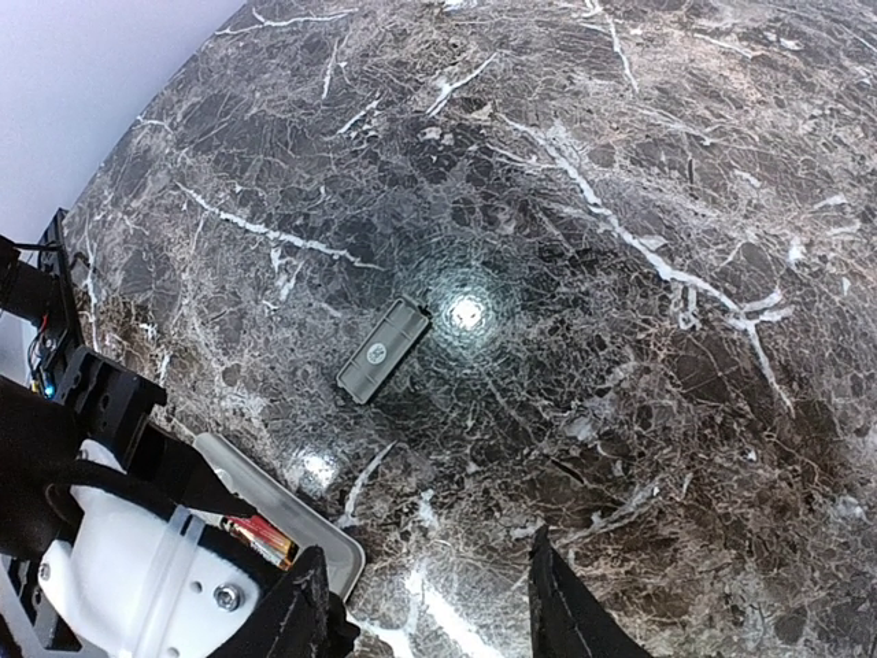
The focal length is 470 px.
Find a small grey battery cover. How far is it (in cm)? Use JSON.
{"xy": [403, 322], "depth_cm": 24.3}
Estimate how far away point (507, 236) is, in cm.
23.8
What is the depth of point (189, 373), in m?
0.300
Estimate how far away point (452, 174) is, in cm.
26.5
